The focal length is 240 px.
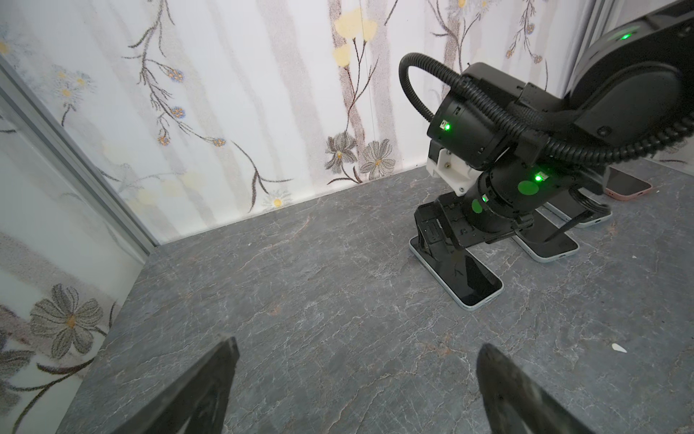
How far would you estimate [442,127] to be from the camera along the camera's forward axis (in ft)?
0.71

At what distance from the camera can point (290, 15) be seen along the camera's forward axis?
0.46 m

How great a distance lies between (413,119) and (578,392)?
0.56m

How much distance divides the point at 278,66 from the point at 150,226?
0.46 metres

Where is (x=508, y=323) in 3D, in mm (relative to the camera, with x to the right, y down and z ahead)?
(203, 136, 322)

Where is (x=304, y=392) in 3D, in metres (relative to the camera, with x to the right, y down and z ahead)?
(-0.062, 0.203, 0.296)

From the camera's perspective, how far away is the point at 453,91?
205mm

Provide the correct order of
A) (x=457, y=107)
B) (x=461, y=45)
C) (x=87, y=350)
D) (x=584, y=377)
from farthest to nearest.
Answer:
(x=461, y=45), (x=87, y=350), (x=584, y=377), (x=457, y=107)

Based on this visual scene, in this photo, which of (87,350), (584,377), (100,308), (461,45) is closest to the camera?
(584,377)

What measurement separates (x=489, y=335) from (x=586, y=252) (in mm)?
225

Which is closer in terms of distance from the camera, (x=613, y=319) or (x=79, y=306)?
(x=613, y=319)

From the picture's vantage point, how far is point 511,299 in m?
0.34

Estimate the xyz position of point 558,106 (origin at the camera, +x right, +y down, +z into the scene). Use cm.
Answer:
(15.4, -7.6, 18.4)

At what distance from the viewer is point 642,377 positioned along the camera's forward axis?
0.26m

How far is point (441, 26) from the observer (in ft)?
1.79

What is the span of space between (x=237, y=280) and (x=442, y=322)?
0.36m

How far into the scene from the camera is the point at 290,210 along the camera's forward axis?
1.931 ft

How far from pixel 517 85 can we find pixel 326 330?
345mm

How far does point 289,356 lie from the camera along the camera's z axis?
330 millimetres

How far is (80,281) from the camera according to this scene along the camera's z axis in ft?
1.41

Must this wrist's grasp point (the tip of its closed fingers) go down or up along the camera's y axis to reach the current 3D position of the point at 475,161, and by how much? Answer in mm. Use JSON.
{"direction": "up", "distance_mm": 94}

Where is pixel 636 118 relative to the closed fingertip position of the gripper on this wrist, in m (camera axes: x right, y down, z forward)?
(0.155, -0.100, 0.039)

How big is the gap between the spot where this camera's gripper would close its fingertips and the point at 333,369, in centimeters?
25.7

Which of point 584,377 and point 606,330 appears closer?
point 584,377

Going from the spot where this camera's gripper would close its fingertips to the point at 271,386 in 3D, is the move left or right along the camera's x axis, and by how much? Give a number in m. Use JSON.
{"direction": "left", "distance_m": 0.105}

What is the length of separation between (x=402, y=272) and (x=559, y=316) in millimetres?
211

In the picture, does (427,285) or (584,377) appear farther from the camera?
(427,285)
